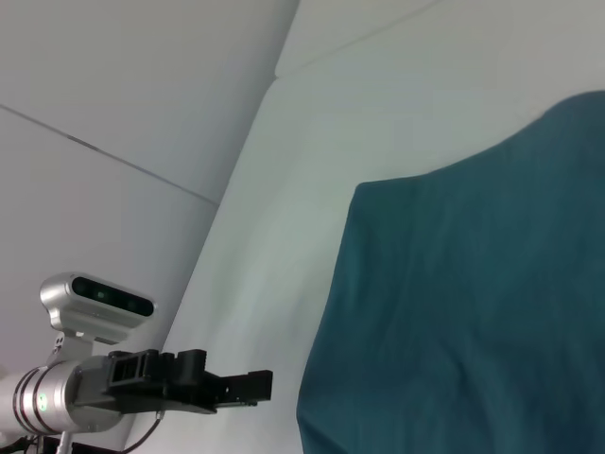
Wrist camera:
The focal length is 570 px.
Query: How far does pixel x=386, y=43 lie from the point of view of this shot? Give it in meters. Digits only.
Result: 0.613
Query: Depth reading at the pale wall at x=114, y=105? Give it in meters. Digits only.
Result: 0.862
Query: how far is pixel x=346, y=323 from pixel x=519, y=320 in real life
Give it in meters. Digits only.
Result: 0.159
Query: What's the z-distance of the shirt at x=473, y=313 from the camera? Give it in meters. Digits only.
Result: 0.363
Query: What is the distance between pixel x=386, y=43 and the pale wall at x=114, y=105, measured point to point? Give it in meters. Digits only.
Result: 0.447
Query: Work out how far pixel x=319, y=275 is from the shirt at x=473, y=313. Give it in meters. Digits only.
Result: 0.204
